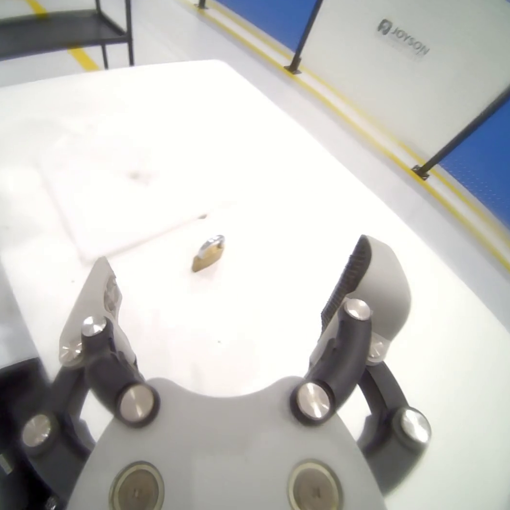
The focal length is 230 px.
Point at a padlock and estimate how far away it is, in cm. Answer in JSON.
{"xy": [207, 254], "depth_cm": 29.0}
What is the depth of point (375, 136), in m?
1.771
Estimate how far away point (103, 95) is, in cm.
43.2
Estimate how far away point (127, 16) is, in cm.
86.6
